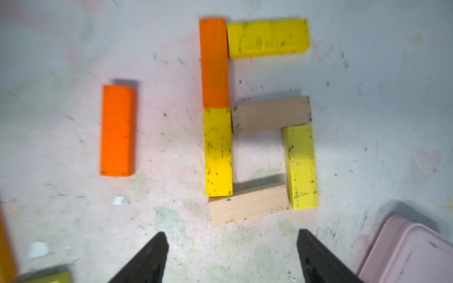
[request] The yellow bar @ column 267, row 39 length (mm)? Format: JSON
[reply] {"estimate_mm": 90}
[request] How much is the distance from the slightly skewed tan bar @ column 247, row 205 to the orange bar @ column 213, row 64 (mm)? Format: JSON
[reply] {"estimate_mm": 147}
[request] What is the real-world size of the slightly skewed tan bar @ column 247, row 205 at its longest (mm)? Format: JSON
[reply] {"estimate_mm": 88}
